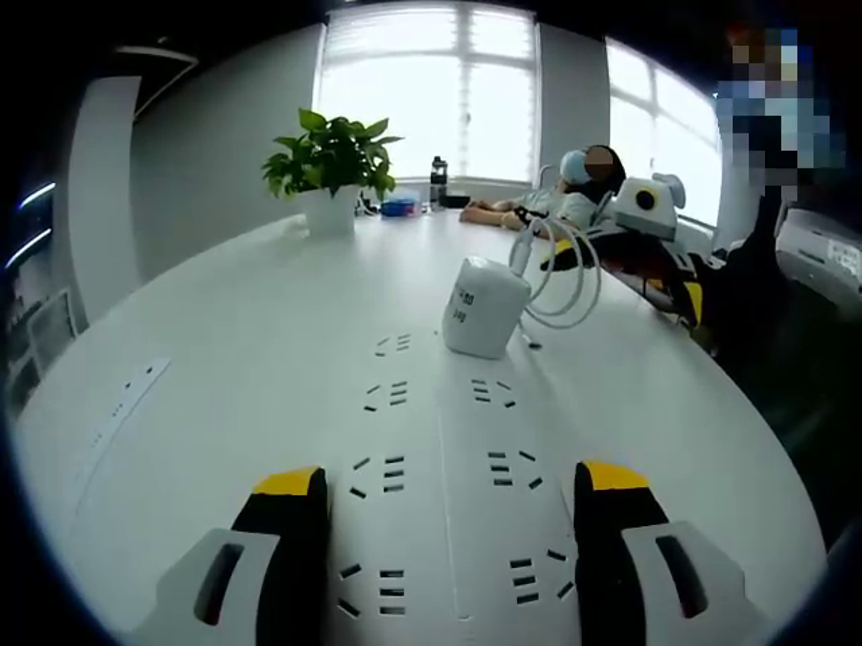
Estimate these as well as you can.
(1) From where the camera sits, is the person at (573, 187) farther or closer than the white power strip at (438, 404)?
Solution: Farther
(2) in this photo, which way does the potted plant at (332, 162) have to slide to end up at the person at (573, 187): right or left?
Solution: Right
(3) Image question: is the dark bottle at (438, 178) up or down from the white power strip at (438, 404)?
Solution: Up
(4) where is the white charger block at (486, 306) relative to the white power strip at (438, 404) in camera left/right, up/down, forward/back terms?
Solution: Right: 2.5 cm, up: 4.7 cm and forward: 2.2 cm
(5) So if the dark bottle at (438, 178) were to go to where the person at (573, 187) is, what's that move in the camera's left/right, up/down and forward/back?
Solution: Right: 45.1 cm, down: 17.7 cm and back: 29.2 cm
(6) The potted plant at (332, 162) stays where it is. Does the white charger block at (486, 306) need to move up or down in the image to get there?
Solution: Up
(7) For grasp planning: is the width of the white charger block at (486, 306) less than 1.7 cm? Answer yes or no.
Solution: No
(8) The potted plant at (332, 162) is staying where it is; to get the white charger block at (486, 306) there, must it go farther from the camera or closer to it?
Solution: Farther
